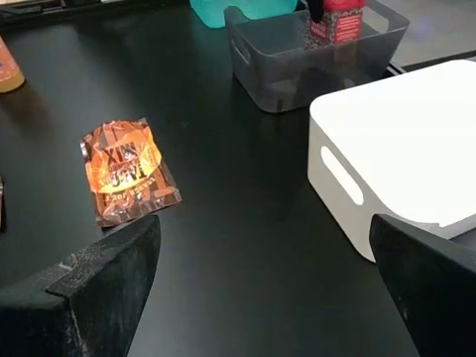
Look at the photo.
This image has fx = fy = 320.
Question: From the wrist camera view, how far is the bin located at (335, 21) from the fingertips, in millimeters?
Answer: 346 mm

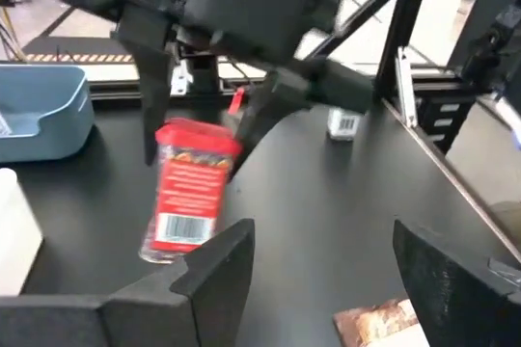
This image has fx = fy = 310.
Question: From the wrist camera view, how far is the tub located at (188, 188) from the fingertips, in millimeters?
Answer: 94 mm

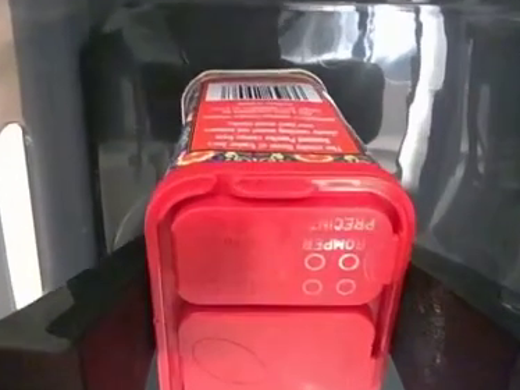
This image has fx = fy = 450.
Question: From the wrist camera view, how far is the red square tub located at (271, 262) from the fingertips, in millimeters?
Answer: 33 mm

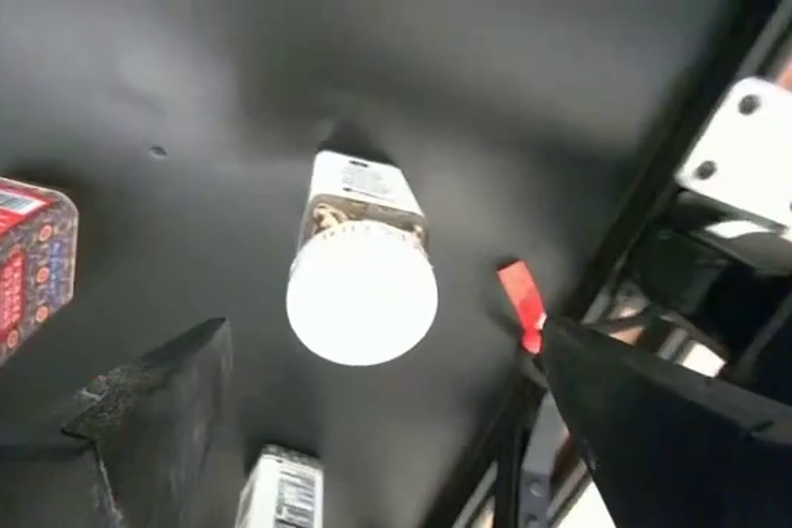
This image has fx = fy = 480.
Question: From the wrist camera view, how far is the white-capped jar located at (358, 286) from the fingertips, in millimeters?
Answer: 32 mm

